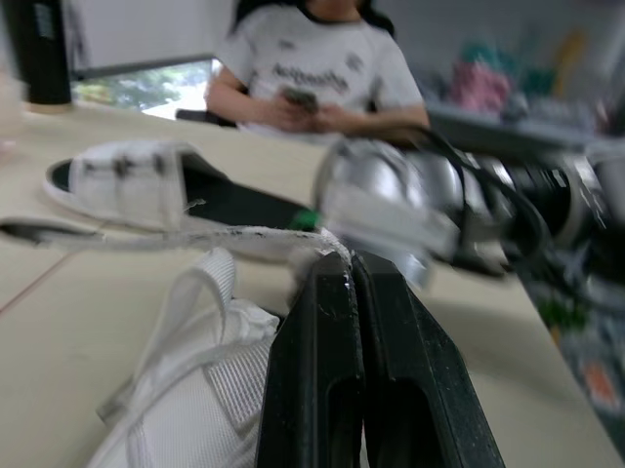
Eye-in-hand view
- point (216, 71) camera range: 1002 mm.
- straight-line distance point (425, 270) to point (335, 300): 110 mm.
- estimated depth of point (362, 298): 73 mm.
- direct distance point (360, 100)–point (314, 270): 1011 mm.
- additional distance point (360, 100) beyond point (335, 300): 944 mm.
- point (314, 270) or point (425, 270) in front: Point (314, 270).
- point (44, 215) → point (362, 298) length: 358 mm.
